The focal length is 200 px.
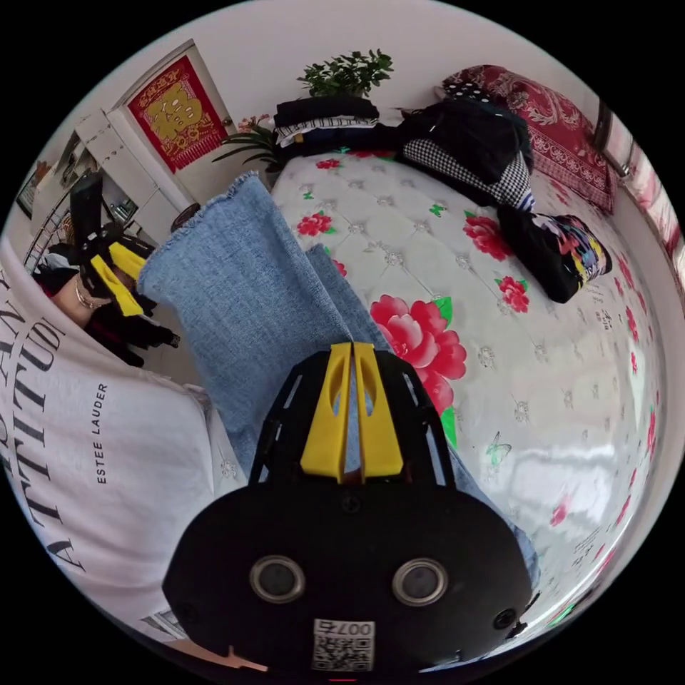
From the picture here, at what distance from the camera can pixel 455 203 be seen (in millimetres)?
419

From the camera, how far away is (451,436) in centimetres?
27.5

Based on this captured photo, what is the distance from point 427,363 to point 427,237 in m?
0.290

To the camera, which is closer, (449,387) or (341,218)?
(449,387)

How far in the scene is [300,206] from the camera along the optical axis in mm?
460

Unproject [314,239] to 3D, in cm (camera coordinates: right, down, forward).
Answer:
(-6.8, -25.3, 41.6)

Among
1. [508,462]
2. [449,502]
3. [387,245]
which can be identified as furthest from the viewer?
[387,245]

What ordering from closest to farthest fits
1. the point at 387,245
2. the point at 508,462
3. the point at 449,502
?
the point at 449,502, the point at 508,462, the point at 387,245

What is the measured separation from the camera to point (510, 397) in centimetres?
27.9

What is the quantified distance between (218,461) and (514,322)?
0.633 m

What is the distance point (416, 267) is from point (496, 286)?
183mm

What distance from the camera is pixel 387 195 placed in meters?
0.442

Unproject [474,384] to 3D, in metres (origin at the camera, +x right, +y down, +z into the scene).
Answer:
(0.219, 0.057, 0.295)

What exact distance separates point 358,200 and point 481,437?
599 mm

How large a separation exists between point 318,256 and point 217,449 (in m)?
0.429

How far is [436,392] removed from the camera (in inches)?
11.73

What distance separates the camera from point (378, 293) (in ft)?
1.173

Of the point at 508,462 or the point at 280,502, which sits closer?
the point at 280,502

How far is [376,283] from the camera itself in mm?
364

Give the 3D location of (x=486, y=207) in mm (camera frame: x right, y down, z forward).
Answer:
(417, -419, 409)

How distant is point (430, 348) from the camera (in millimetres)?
319

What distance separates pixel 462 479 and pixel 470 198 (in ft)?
2.279

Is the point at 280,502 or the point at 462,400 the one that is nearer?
the point at 280,502
